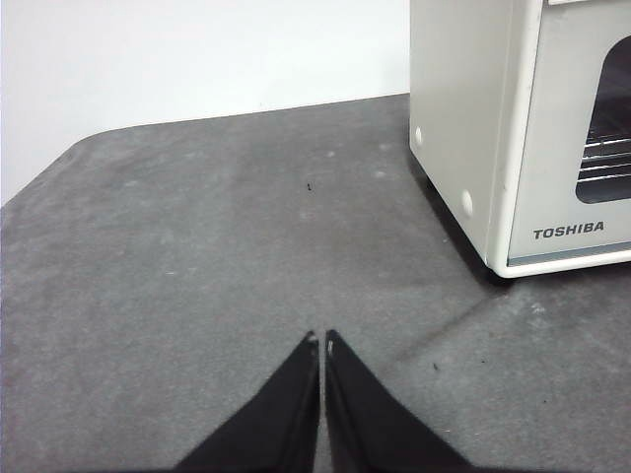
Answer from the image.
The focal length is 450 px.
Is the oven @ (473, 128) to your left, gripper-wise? No
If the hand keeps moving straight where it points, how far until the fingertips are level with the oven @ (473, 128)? Approx. 0.161m
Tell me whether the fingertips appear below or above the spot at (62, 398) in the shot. Above
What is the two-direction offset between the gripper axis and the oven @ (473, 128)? Right by 0.091m, up by 0.038m
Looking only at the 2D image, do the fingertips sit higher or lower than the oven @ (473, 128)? Lower
